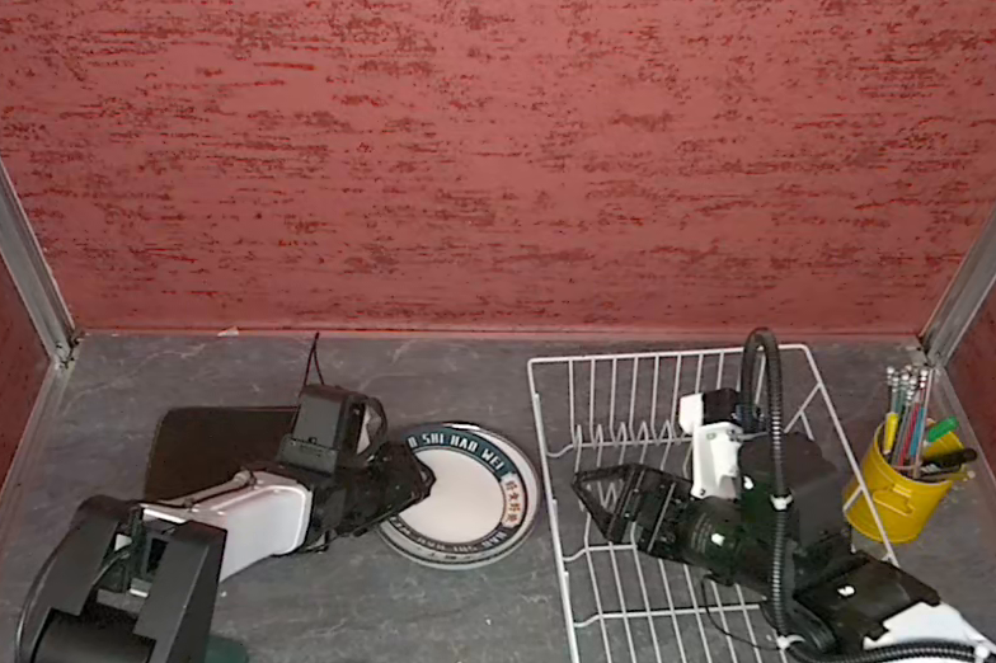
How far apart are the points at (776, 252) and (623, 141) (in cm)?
27.7
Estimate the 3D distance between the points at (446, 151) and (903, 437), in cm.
59.5
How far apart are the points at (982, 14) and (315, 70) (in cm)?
69.2
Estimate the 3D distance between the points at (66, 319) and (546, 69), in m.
0.734
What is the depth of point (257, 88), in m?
0.995
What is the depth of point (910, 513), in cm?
98.6
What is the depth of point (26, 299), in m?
1.202
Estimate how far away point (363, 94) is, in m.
1.003
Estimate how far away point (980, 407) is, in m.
1.222
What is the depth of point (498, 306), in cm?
124.9
